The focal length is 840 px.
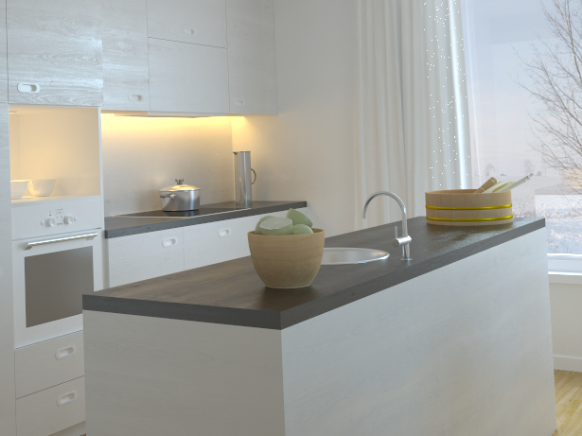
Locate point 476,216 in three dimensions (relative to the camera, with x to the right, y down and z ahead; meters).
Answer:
(0.80, -0.01, 3.71)

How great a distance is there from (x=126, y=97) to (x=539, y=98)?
2429mm

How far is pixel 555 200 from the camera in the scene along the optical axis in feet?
16.6

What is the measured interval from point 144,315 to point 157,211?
10.2 ft

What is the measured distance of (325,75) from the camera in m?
5.60

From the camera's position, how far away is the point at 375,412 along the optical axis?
2.34m

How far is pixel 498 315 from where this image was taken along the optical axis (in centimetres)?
332

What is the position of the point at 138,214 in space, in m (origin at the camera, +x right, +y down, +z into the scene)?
(-0.91, -0.02, 4.97)

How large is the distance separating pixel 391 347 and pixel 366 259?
1.84ft

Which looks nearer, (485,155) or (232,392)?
(232,392)

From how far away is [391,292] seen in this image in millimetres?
2440

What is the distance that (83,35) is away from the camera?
3.84m

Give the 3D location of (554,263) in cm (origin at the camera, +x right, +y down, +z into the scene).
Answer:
(151, 25, 506)

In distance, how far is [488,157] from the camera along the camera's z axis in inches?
205

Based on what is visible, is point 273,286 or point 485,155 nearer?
point 273,286

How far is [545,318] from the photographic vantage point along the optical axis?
393 cm

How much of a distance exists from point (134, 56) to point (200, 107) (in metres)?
0.65

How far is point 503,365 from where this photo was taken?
11.0ft

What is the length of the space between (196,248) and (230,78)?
48.6 inches

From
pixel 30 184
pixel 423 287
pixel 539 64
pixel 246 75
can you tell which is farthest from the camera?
pixel 246 75

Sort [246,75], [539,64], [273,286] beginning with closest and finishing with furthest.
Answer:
[273,286], [539,64], [246,75]

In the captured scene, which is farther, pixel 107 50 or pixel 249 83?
pixel 249 83

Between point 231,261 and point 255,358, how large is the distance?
2.77 ft
